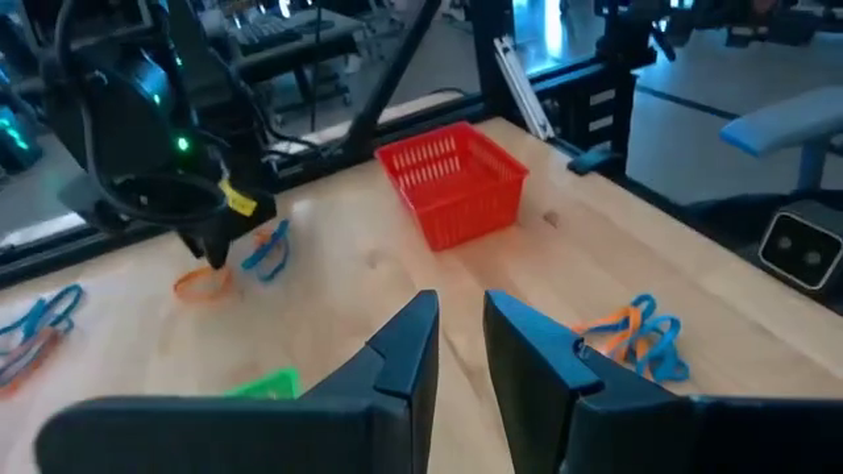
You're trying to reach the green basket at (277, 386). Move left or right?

left

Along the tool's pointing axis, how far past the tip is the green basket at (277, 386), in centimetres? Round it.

11

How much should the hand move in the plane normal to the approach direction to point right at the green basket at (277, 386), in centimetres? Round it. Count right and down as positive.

-10, 11

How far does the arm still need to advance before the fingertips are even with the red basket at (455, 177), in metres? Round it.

0.40

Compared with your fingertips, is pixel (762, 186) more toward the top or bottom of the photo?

Top

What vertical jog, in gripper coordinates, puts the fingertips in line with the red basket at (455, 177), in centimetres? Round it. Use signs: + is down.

5

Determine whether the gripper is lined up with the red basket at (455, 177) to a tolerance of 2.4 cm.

No

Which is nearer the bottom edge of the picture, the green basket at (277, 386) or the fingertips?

The green basket at (277, 386)

